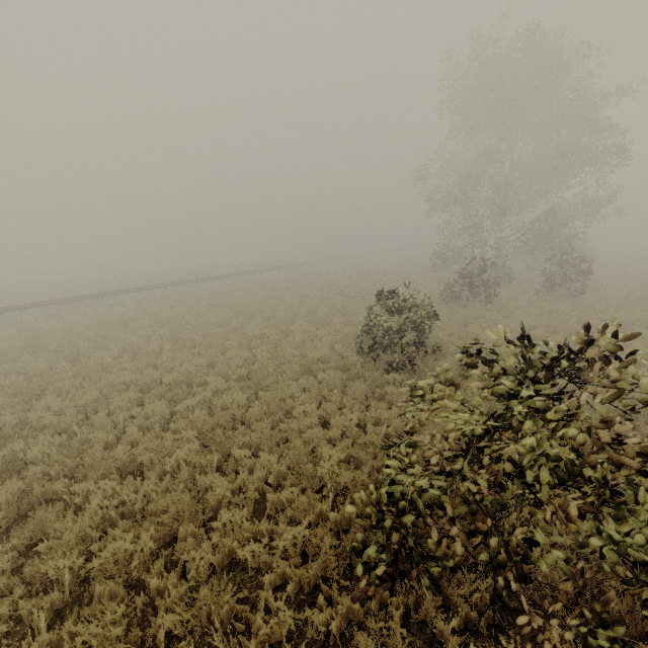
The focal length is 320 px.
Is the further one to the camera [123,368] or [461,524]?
[123,368]

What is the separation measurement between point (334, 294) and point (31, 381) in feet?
56.5

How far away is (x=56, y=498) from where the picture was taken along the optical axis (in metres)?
6.42

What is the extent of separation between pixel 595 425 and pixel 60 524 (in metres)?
7.48

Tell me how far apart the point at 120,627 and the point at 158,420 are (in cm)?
498

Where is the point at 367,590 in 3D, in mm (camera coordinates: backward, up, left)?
(-4391, -3615, -583)

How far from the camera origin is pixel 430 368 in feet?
35.2

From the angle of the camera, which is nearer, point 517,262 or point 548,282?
point 548,282

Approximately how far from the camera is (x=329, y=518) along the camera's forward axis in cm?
571

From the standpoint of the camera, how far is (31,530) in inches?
210

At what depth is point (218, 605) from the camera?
13.2 ft

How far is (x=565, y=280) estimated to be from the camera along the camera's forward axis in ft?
65.6

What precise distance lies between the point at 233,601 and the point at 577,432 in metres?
4.54

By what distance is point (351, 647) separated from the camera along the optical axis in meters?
3.63

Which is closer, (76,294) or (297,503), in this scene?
(297,503)

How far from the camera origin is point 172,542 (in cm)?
539

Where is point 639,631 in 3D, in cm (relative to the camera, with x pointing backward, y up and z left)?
(-329, -312, -320)

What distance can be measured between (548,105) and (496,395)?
31.1 metres

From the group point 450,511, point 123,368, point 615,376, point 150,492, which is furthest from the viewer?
point 123,368

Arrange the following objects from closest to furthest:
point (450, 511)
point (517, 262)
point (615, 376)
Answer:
point (615, 376) → point (450, 511) → point (517, 262)

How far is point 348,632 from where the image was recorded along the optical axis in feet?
13.4

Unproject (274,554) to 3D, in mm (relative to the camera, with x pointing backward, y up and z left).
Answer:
(-5117, -3638, 776)
